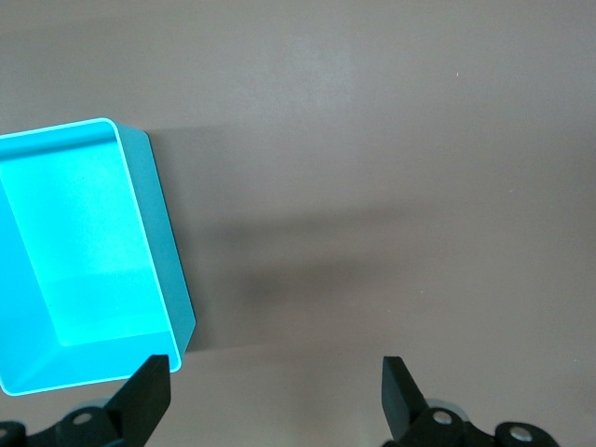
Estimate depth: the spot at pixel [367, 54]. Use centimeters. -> In this image, the depth of the spot at pixel [367, 54] is roughly 46.7 cm.
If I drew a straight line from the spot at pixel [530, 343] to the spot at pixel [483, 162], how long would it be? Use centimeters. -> The vector from the spot at pixel [530, 343] to the spot at pixel [483, 162] has a length of 30.3 cm.
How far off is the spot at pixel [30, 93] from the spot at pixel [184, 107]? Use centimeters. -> A string stretched from the spot at pixel [184, 107] to the spot at pixel [30, 93] would measure 20.6 cm.
